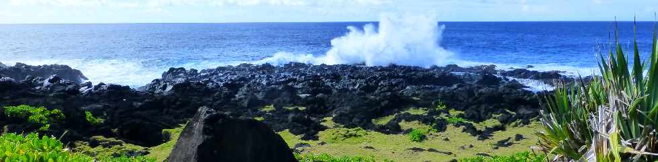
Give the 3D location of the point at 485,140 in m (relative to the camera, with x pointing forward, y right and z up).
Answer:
(16.62, 5.04, -1.90)

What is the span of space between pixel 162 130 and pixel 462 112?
1204 centimetres

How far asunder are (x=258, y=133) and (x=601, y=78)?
5.21 meters

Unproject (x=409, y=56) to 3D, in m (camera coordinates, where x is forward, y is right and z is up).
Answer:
(50.00, 7.82, 2.33)

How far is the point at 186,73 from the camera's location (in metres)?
37.8

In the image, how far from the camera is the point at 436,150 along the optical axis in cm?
1359

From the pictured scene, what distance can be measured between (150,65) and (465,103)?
38131 millimetres

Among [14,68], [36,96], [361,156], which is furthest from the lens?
[14,68]

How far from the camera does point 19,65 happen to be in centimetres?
3862

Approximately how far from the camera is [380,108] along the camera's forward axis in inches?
873

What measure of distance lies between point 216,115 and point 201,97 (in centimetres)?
1814

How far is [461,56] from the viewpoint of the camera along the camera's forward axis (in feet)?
203

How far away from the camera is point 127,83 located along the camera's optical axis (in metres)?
38.1

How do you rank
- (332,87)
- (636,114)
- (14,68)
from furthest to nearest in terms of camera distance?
1. (14,68)
2. (332,87)
3. (636,114)

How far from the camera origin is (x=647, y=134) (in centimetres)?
499

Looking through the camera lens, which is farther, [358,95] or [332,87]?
[332,87]

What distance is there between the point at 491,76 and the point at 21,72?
102ft

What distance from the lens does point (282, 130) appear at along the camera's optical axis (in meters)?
18.5

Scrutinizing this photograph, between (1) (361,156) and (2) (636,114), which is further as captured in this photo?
(1) (361,156)

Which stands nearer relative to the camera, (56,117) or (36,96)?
(56,117)

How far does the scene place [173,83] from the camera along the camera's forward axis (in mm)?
30328

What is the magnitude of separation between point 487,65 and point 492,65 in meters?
0.63

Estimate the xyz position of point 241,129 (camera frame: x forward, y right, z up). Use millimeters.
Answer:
(8578, -1452, -801)
